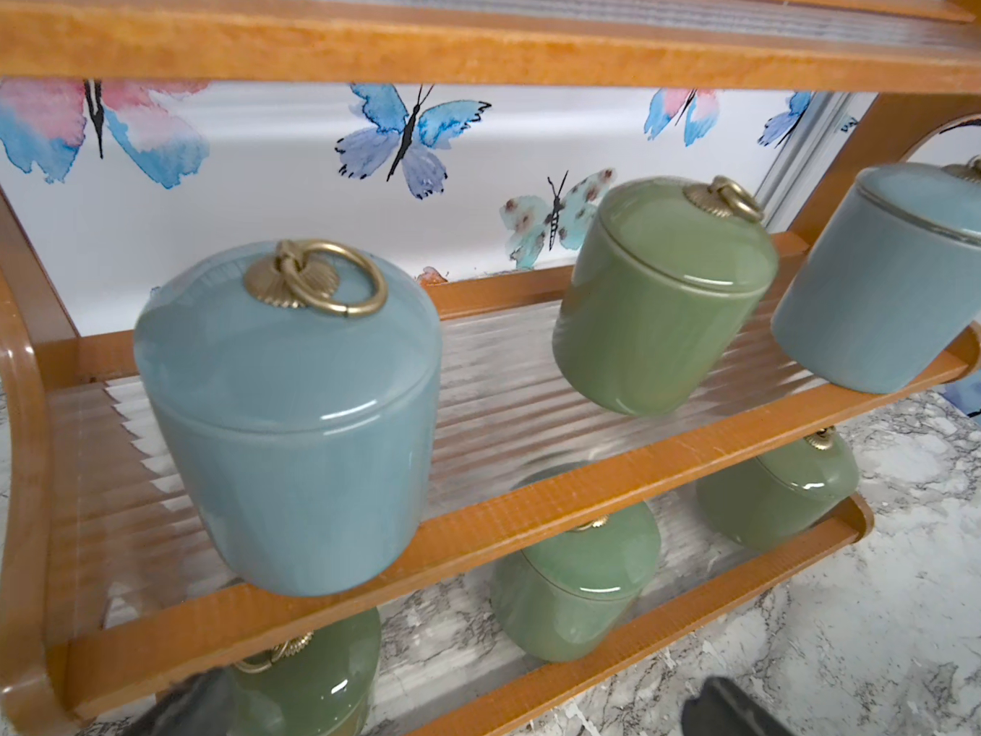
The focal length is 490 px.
Operator: Quick one, camera's view: which side of the yellow-green canister near (304, 685) is closer to the gripper, left or right?
Robot: right
Operator: If the yellow-green canister near (304, 685) and the green canister near (675, 270) were swept leftward together in the camera's view, which of the green canister near (675, 270) or the yellow-green canister near (304, 685) would be at the back, liable to be bumped from behind?
Robot: the green canister
Operator: If you number the objects in this photo along a horizontal line so that the green canister near (675, 270) gets a larger number than the blue canister near (290, 339), do you start counting from the right or left?
Robot: left
Operator: If the lens is focused on the yellow-green canister near (304, 685), should I tell the photographer to turn the focus nearer or farther to sharpen the blue canister near (290, 339)?
Robot: nearer
